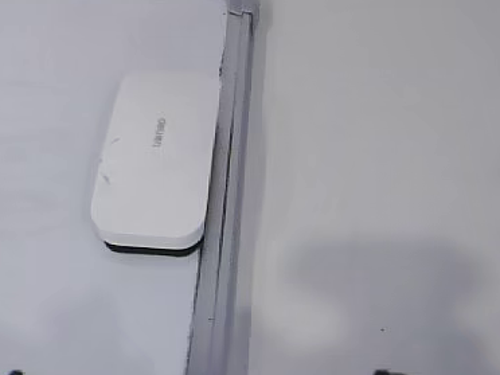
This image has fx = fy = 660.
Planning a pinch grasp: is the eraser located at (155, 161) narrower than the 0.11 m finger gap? yes
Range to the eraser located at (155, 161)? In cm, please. 36.4 cm
